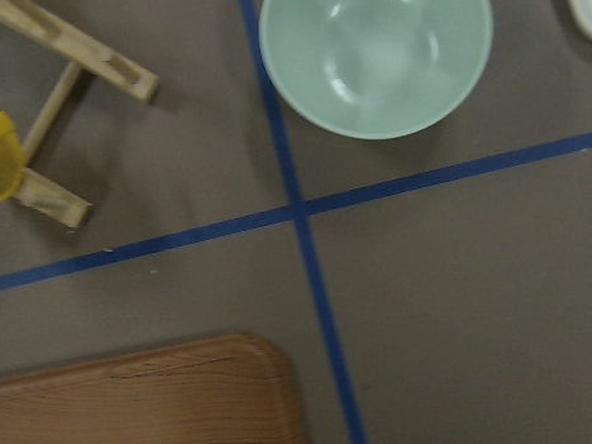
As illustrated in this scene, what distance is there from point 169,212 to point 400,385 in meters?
0.196

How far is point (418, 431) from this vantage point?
38.4 centimetres

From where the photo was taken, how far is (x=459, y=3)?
36.2 cm

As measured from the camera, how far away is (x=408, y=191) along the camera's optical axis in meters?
0.399

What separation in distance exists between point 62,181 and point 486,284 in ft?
0.995

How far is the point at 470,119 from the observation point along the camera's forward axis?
39.7cm

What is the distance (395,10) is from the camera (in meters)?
0.388

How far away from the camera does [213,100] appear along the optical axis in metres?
0.422

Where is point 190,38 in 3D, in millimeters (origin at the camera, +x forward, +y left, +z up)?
(427, 75, 131)

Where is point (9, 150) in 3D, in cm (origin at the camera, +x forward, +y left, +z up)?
(37.6, 17.8, 4.5)

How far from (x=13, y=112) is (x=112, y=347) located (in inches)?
7.32

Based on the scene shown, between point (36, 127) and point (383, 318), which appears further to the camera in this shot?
point (36, 127)

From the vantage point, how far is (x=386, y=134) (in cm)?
35.3

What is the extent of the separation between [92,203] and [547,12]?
0.338 meters

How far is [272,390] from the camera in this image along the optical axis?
0.386m

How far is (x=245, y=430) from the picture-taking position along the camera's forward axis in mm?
385

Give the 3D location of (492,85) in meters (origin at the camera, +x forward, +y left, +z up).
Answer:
(0.397, -0.130, 0.091)

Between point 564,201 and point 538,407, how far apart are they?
13.2 centimetres

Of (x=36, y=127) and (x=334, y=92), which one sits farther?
(x=36, y=127)

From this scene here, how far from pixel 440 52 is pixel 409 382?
21.3 centimetres

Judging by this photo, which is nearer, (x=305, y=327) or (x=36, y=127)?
(x=305, y=327)
